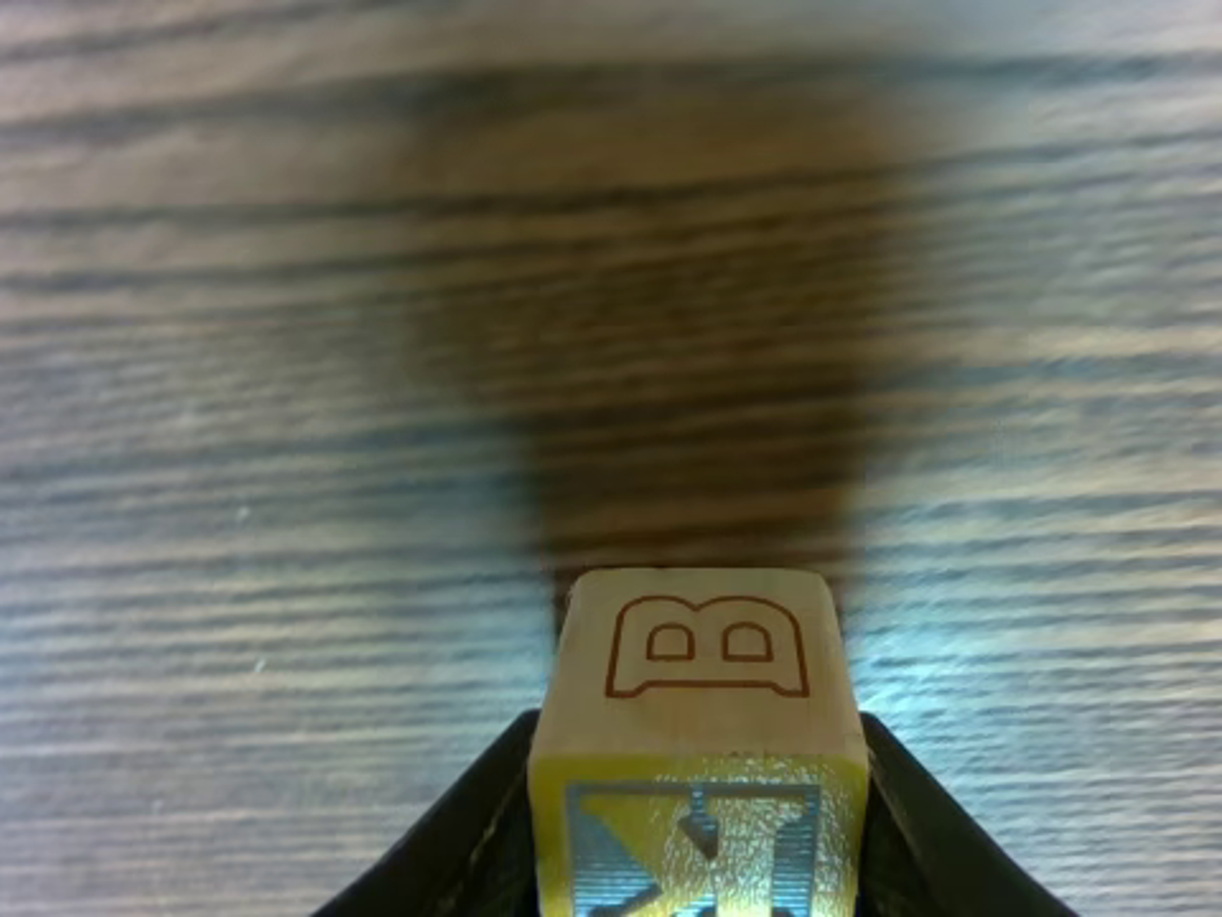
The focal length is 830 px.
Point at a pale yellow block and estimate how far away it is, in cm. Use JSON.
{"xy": [698, 742], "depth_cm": 7.5}
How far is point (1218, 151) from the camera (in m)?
0.08
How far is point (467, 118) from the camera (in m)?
0.08
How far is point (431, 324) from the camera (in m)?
0.09
